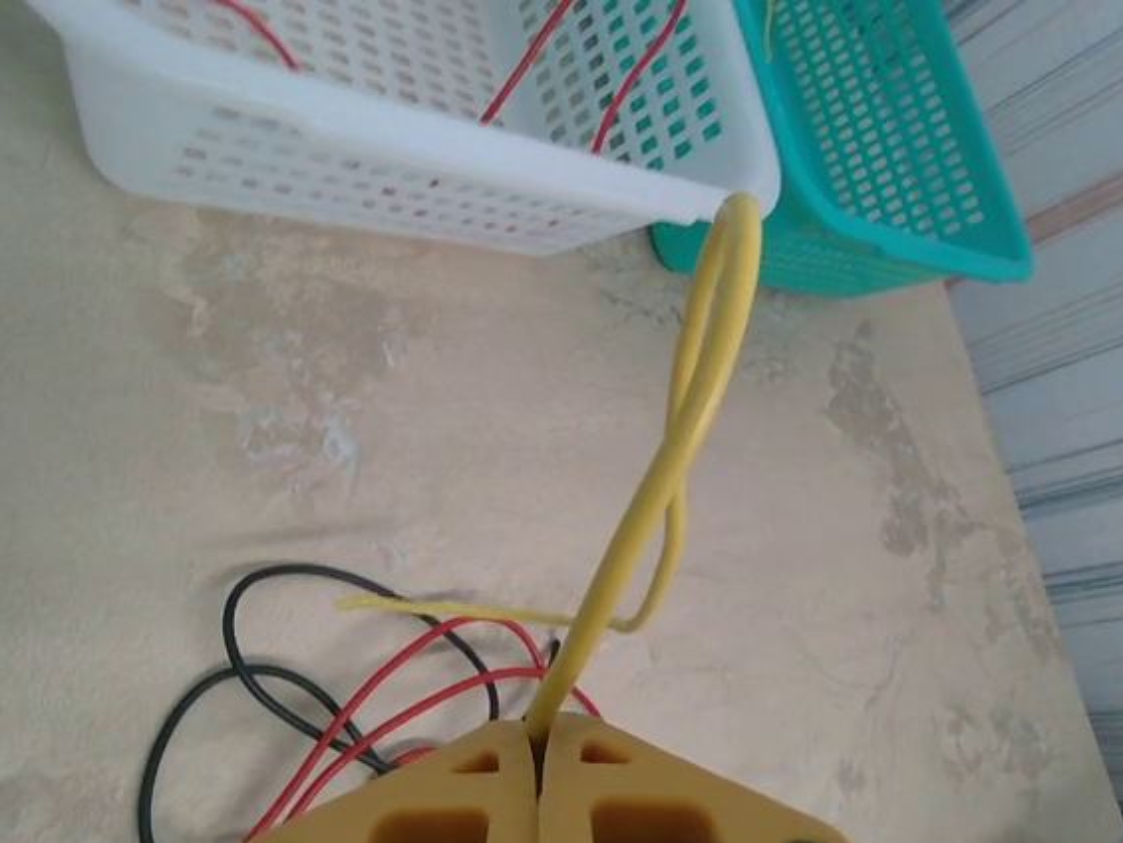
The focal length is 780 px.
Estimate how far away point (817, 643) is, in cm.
40.8
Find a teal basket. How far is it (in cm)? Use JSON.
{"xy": [897, 199], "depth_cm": 51.9}
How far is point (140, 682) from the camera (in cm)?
21.7
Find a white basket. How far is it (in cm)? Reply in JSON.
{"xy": [366, 140], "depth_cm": 18.7}
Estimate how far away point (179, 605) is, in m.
0.23
